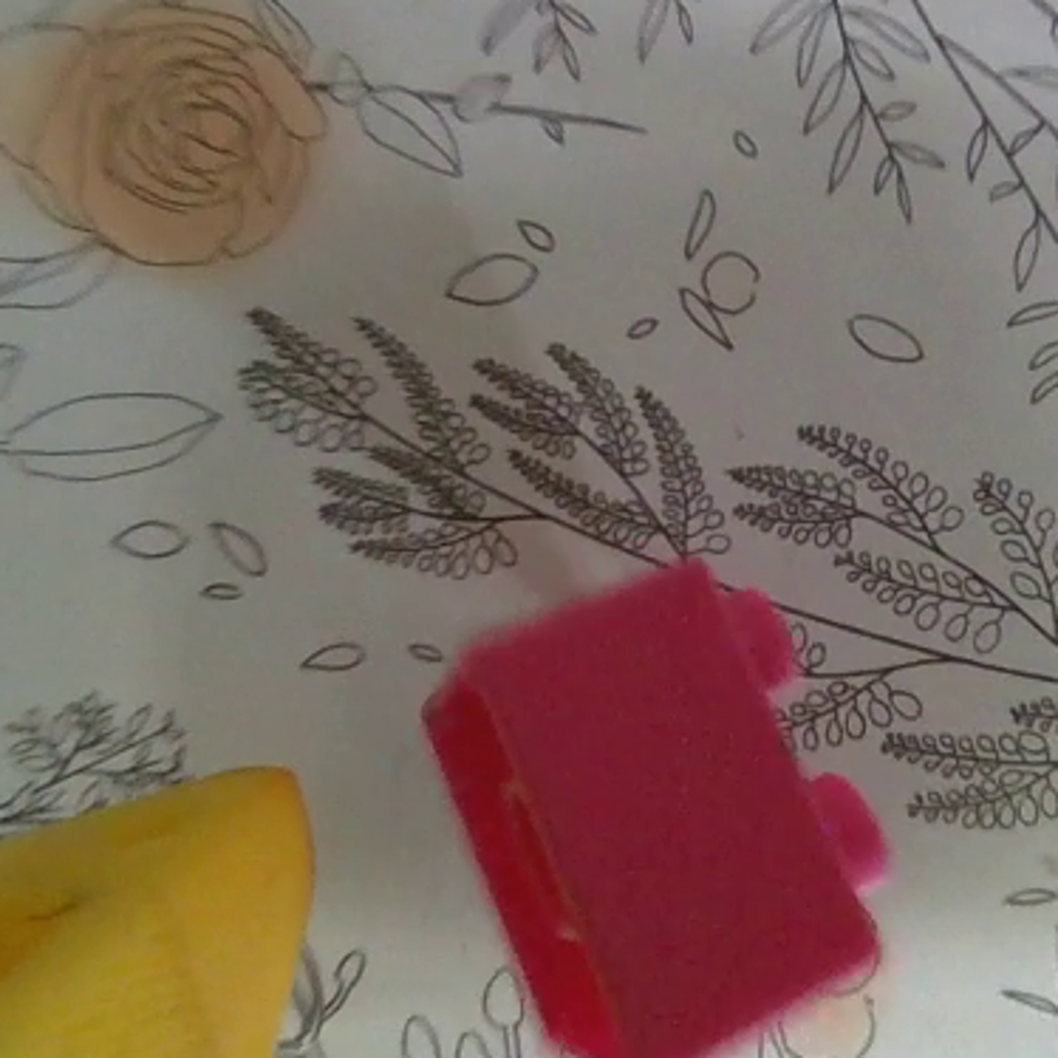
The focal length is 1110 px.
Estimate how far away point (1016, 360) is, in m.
0.112
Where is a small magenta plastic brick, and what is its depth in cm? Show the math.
Position in the image: (674, 878)
Opposite edges: (580, 603), (752, 1030)
Apparent span = √((752 - 580)² + (1030 - 603)²) = 460 px
Physical span ≈ 3.3 cm
Distance = focal length · physical span / apparent span = 1110 · 3.3 / 460 = 8.0 cm
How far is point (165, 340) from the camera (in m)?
0.109
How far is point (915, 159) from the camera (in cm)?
11.1
